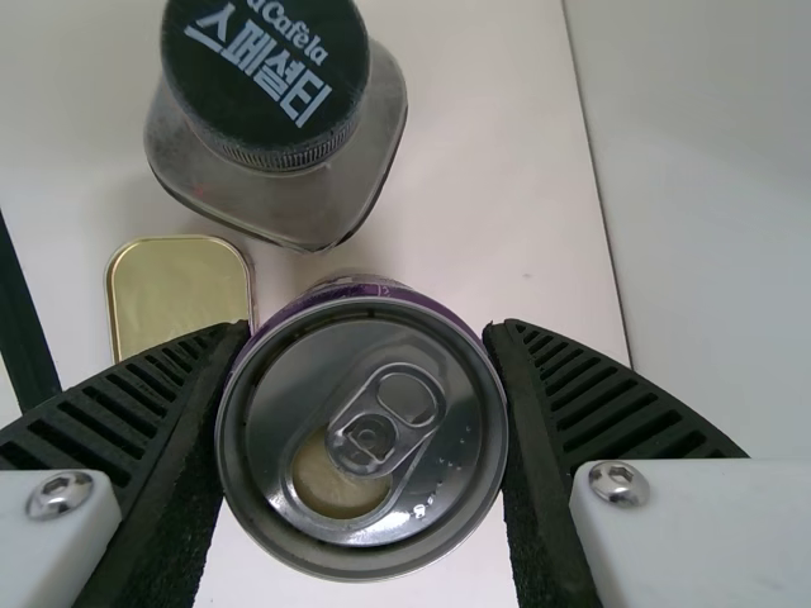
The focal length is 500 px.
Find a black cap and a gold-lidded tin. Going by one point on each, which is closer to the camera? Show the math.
Black cap: pixel (266, 75), depth ≈ 9.3 cm
Gold-lidded tin: pixel (172, 285), depth ≈ 20.2 cm
Depths: 9.3 < 20.2
Closer: black cap
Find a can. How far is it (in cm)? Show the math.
Pixel: (361, 418)
Edges: (255, 540), (468, 328)
Span in pixels = sqrt((468 - 255)^2 + (540 - 328)^2) = 301 px
Physical span ≈ 5.6 cm
Distance = focal length * physical span / span in pixels = 500 * 5.6 / 301 = 9.3 cm
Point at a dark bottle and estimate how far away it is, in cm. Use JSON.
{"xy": [276, 119], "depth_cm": 9.5}
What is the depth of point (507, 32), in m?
0.27
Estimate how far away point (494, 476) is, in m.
0.10
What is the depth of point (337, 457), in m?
0.09
